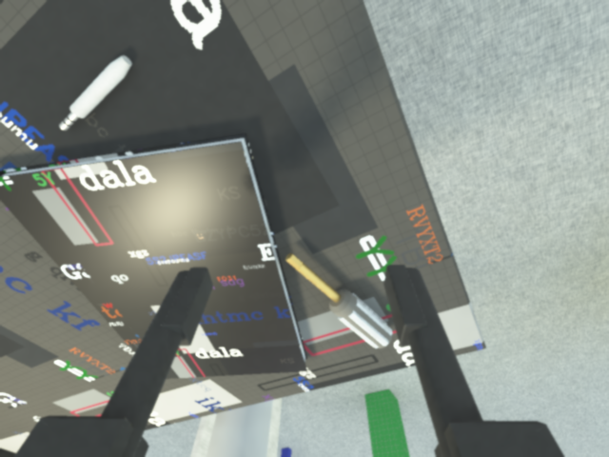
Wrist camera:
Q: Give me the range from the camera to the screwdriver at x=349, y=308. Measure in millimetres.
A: 202 millimetres
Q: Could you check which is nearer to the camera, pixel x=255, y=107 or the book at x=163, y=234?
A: Pixel x=255, y=107
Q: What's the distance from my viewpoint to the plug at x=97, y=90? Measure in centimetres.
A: 13.5 centimetres
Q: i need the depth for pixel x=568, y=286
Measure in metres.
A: 1.147 metres
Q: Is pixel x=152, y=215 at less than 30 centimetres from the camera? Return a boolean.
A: True
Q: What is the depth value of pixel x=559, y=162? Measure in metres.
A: 0.853 metres
